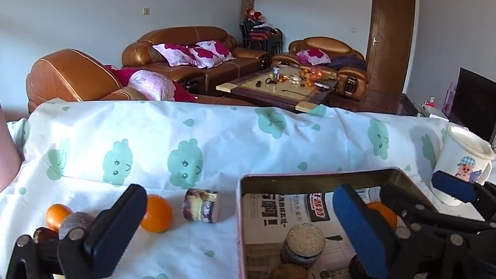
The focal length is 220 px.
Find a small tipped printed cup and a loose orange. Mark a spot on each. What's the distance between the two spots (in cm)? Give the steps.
Small tipped printed cup: pixel (202, 205), depth ≈ 19.4 cm
Loose orange: pixel (156, 214), depth ≈ 18.2 cm
Offset across the image ≈ 4.2 cm
Depth offset = 19.4 - 18.2 = 1.2 cm
Total distance = sqrt(offset across the image^2 + depth offset^2) = sqrt(4.2^2 + 1.2^2) = 4.4 cm
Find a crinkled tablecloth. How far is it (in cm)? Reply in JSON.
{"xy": [209, 135], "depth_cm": 28.0}
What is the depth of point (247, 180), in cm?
21.1
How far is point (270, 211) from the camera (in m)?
0.22
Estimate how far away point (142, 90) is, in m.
1.21
